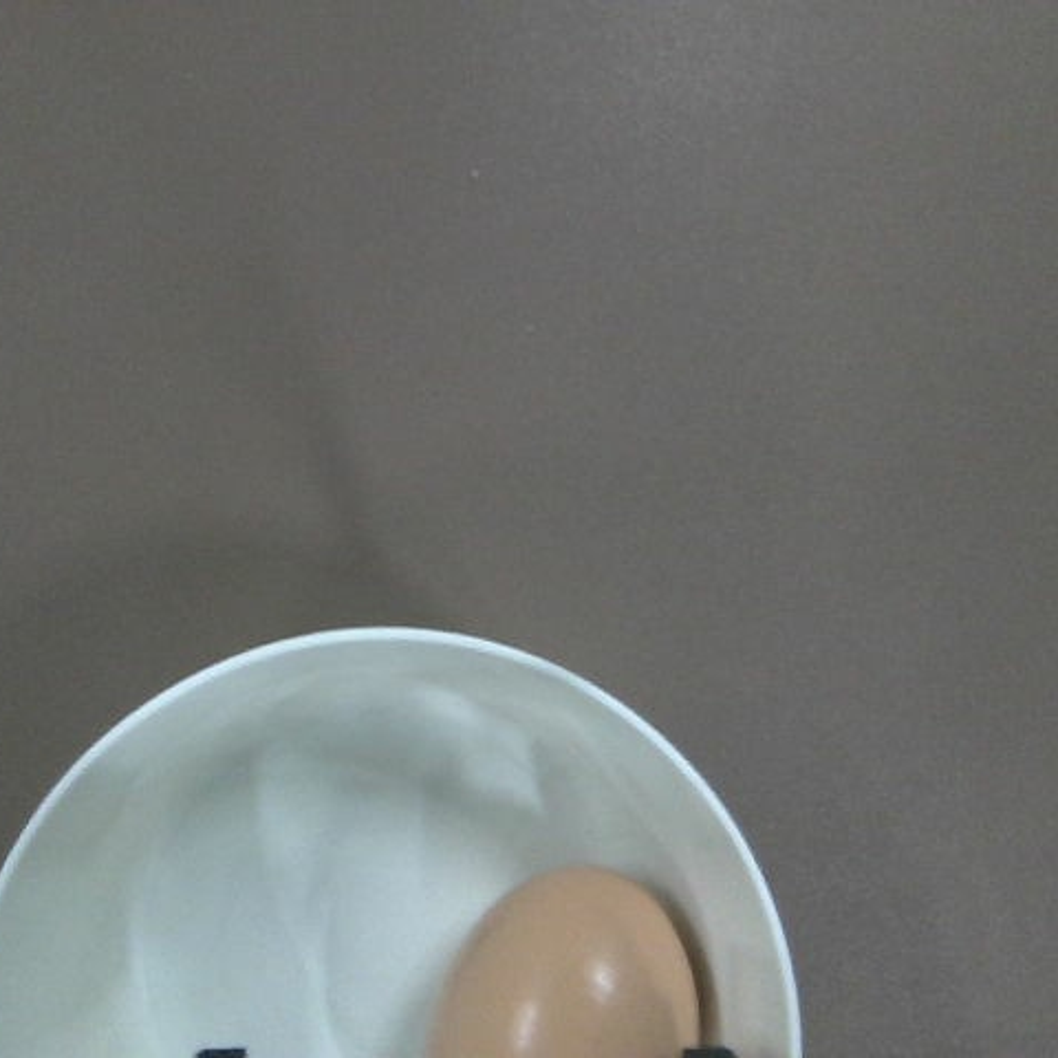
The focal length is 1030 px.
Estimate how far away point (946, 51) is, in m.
0.203
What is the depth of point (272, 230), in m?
0.195
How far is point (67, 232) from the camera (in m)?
0.194
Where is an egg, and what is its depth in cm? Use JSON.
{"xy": [574, 970], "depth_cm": 16.1}
